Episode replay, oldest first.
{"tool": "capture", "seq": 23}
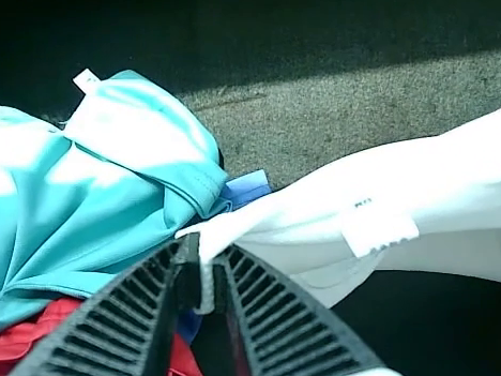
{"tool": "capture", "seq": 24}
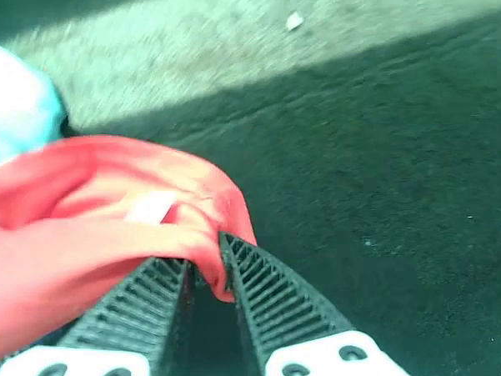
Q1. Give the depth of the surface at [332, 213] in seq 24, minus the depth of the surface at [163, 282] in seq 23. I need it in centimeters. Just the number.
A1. 17

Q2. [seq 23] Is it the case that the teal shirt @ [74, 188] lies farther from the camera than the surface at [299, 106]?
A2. no

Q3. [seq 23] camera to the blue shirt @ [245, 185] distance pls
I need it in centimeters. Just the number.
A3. 33

